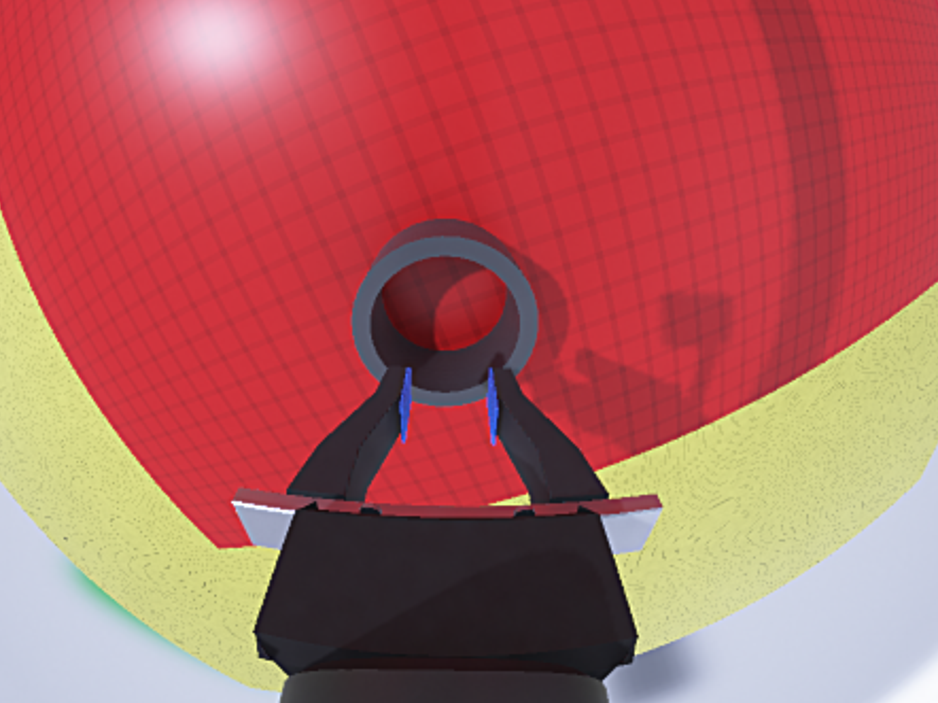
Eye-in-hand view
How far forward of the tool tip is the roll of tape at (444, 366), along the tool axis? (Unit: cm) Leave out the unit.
8.4
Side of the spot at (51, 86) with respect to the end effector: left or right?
left
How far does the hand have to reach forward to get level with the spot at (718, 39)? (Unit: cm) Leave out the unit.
10.7
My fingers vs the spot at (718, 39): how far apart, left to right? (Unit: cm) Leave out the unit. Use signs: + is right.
17.2
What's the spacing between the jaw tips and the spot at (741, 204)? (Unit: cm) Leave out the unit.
23.7
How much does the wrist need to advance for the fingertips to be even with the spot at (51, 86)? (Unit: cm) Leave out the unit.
9.4
